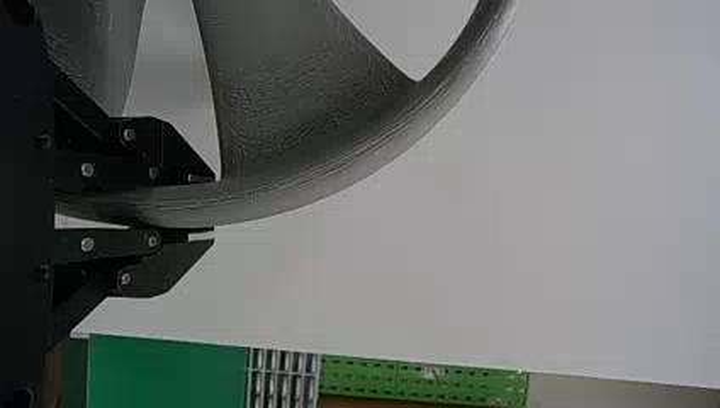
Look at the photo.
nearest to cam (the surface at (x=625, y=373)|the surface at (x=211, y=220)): The surface at (x=211, y=220).
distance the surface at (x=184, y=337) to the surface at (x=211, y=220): 33.4 cm.
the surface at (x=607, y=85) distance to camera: 37.4 cm.
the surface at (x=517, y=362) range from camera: 39.8 cm.
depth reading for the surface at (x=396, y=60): 37.0 cm.
